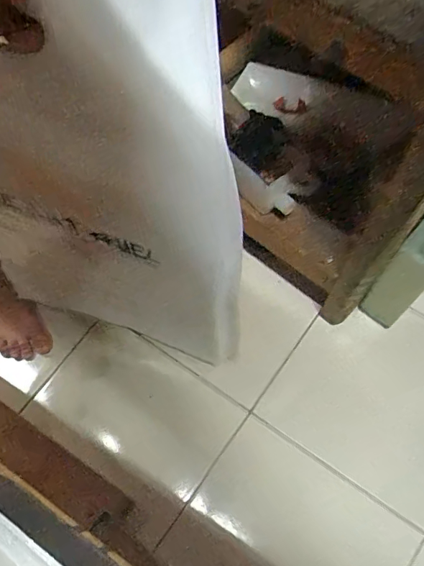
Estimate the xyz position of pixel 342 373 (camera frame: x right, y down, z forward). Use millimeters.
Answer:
(240, 168, 817)

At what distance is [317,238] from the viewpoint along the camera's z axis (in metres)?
0.64

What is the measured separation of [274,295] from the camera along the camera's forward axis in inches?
29.56

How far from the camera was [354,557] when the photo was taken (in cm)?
56.9

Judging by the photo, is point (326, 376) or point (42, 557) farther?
point (326, 376)

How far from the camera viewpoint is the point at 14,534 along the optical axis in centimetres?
19.4

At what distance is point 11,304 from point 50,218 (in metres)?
0.29

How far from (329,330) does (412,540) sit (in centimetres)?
36.3

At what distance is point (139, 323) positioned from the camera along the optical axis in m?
0.68

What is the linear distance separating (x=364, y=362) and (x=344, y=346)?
0.04m

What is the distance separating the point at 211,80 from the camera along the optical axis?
394 mm

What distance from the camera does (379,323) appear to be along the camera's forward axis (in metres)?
0.72

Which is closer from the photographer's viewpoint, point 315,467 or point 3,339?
point 315,467

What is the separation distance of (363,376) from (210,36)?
59.7cm

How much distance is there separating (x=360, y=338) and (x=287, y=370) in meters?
0.21

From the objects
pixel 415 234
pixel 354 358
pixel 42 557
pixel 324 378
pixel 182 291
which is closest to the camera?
pixel 42 557

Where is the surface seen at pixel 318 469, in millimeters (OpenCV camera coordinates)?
(156, 272, 627)

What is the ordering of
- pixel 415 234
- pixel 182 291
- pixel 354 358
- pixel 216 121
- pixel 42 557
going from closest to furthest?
pixel 42 557 < pixel 216 121 < pixel 182 291 < pixel 415 234 < pixel 354 358

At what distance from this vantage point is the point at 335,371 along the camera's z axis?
83.6cm

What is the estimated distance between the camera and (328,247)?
63.8 centimetres

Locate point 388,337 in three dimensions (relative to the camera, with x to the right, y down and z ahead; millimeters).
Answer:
(286, 91, 732)

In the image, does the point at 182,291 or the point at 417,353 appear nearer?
the point at 182,291

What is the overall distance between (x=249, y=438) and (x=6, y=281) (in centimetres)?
46.7
